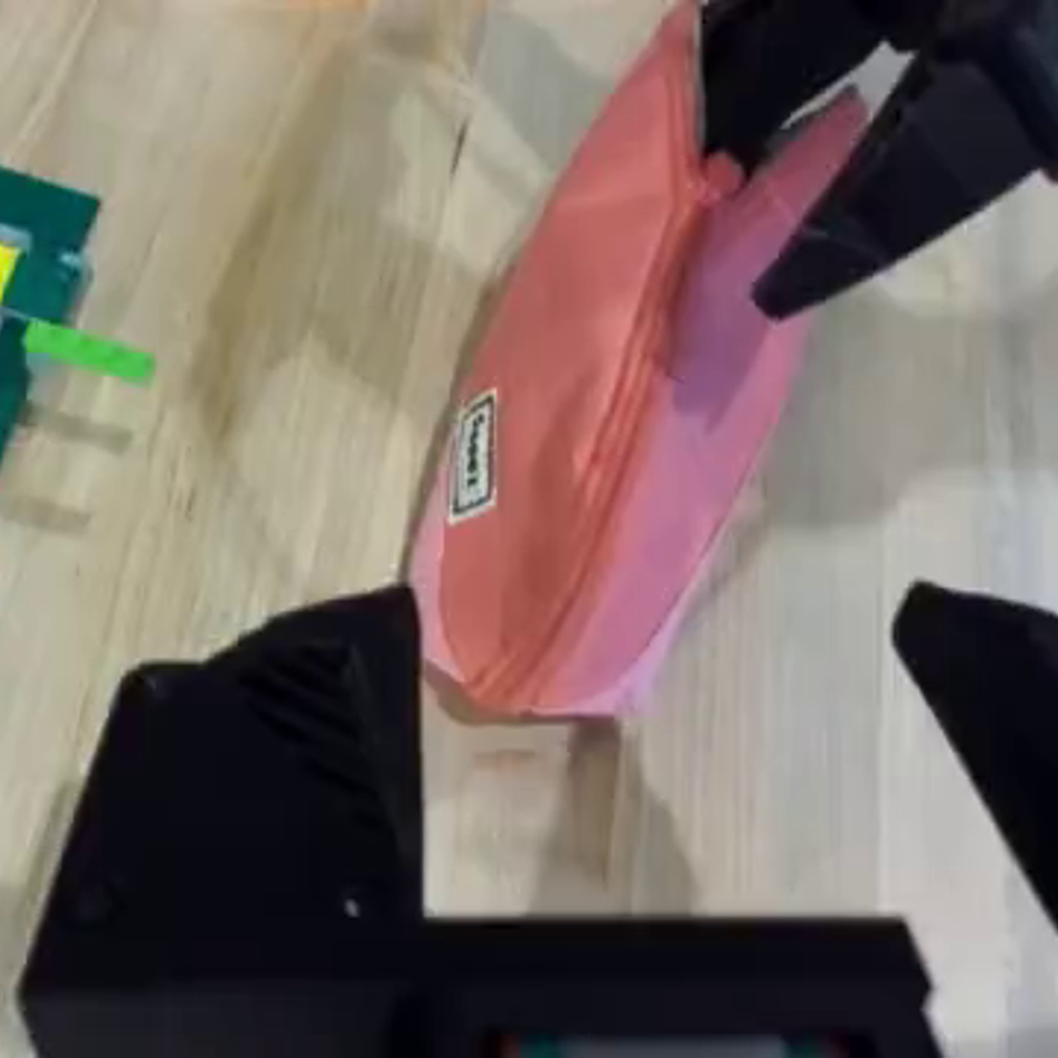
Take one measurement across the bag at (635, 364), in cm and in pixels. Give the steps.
Physical span ≈ 16.5 cm
Opposite edges: (476, 706), (730, 163)
Apparent span = √((730 - 476)² + (706 - 163)²) = 599 px
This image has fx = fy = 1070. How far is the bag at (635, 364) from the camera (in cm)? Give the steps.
Depth = focal length · physical span / apparent span = 1070 · 16.5 / 599 = 29.5 cm
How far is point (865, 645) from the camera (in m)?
0.367
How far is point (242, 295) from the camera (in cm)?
35.3
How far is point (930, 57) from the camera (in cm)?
19.5
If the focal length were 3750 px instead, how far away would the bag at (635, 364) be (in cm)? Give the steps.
Depth = focal length · physical span / apparent span = 3750 · 16.5 / 599 = 103.3 cm
